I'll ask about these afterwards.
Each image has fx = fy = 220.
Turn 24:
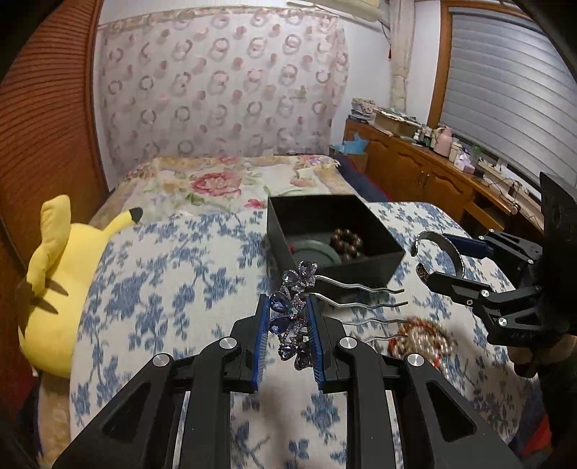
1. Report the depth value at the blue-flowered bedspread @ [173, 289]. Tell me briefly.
8.7 inches or so.
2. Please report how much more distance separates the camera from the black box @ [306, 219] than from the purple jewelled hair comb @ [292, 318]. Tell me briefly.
7.4 inches farther.
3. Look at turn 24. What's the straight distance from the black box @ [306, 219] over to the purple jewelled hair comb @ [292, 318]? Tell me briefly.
Somewhere around 8.1 inches.
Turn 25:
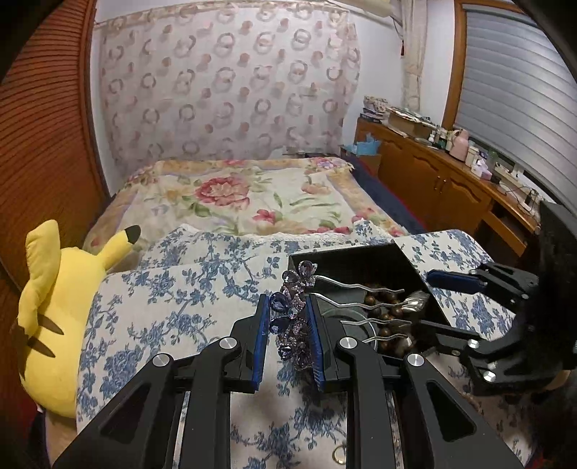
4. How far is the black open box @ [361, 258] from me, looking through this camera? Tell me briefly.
It's roughly 9.1 inches from the lens.
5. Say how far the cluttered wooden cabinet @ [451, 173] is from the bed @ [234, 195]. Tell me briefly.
Around 52.2 inches.
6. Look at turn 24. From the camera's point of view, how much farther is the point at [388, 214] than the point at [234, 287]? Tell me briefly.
By about 6.0 inches.
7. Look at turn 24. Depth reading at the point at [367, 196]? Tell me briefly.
The camera is 42.6 inches from the point at [367, 196].
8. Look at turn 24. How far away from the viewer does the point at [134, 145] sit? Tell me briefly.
Roughly 59.5 inches from the viewpoint.
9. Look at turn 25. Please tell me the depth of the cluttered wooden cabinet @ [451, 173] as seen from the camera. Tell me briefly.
Close to 43.2 inches.
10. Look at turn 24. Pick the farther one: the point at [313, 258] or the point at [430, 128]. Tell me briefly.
The point at [430, 128] is the farther one.
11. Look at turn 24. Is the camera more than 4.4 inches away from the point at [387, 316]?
yes
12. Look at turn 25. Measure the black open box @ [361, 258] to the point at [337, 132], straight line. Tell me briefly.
Roughly 81.1 inches.
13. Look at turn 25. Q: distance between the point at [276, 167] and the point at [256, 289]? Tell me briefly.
Looks like 42.6 inches.
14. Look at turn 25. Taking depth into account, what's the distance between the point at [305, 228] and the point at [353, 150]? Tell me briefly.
Around 50.3 inches.
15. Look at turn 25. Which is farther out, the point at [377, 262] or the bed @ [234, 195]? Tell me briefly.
It would be the bed @ [234, 195].
